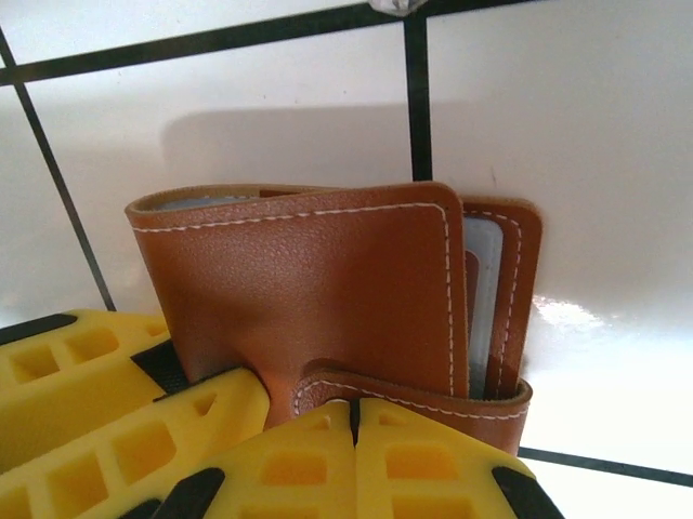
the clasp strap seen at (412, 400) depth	0.085 m
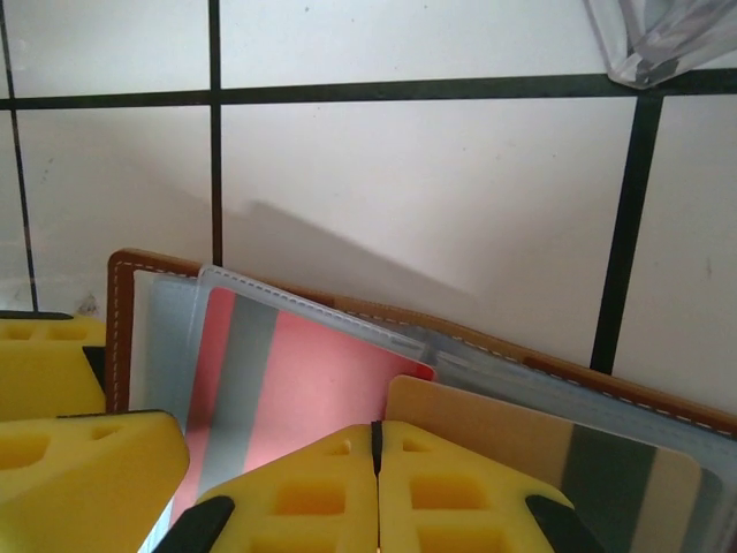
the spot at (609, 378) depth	0.086 m
